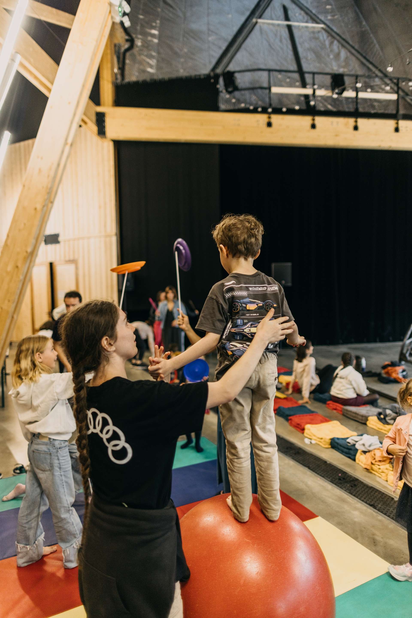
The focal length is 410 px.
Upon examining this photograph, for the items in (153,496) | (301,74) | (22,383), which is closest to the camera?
(153,496)

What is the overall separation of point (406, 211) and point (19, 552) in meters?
13.2

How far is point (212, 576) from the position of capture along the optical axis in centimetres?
170

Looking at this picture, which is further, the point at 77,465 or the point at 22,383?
the point at 77,465

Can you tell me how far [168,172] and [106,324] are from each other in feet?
31.0

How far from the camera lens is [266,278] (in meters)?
1.91

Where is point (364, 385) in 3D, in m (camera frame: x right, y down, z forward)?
(2.48, 1.19, 6.35)

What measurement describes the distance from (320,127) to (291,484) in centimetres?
842

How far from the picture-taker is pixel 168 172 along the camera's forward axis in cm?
1009

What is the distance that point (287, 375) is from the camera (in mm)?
8008

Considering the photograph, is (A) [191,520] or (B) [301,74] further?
(B) [301,74]

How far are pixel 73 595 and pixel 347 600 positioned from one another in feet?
5.74

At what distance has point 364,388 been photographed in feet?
20.7

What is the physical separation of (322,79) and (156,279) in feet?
19.7

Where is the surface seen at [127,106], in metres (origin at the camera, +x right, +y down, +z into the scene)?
(-1.85, -4.76, 9.55)

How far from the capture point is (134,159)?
390 inches

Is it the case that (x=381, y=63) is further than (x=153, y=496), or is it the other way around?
(x=381, y=63)

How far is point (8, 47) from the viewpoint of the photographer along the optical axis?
3.13 m

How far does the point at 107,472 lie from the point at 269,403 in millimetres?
828

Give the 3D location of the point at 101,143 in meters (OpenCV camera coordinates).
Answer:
(-2.52, -4.00, 9.83)

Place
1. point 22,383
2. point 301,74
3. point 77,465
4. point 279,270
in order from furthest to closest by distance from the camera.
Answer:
1. point 279,270
2. point 301,74
3. point 77,465
4. point 22,383

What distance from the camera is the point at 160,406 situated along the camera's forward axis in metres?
1.20

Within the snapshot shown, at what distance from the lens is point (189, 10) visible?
7.54 m
